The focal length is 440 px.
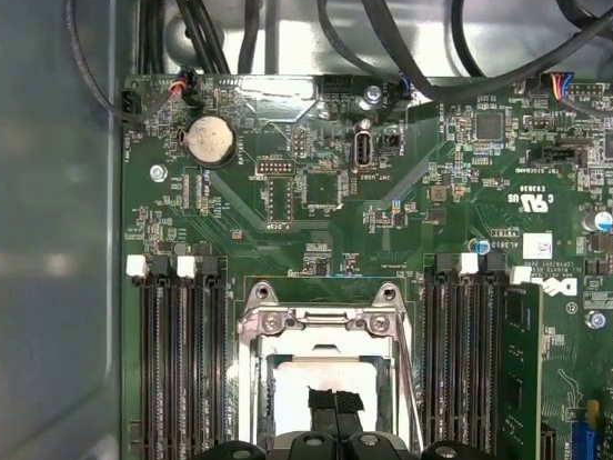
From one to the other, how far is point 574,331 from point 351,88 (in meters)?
0.149

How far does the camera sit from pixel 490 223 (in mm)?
197

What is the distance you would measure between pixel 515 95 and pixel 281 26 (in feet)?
0.375

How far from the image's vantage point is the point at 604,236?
0.193 metres

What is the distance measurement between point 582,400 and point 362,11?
0.208 meters

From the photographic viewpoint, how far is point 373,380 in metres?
0.188

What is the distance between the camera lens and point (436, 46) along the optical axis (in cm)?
21.3

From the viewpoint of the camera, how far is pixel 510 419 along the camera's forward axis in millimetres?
181

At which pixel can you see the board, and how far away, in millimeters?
[320, 180], 198 millimeters

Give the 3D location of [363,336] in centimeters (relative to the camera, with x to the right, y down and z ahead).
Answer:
(2.5, 4.6, 19.0)

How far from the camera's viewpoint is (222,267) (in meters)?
0.197

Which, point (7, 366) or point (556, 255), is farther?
point (556, 255)

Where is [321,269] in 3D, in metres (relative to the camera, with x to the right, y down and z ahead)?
(0.007, 0.018, 0.197)

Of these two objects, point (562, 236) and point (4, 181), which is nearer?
point (4, 181)

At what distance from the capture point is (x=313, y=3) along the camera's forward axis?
0.701 ft

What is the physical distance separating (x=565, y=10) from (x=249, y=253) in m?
0.173

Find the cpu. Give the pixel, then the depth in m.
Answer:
(291,389), 0.187 m

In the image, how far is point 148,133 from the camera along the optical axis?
0.651ft
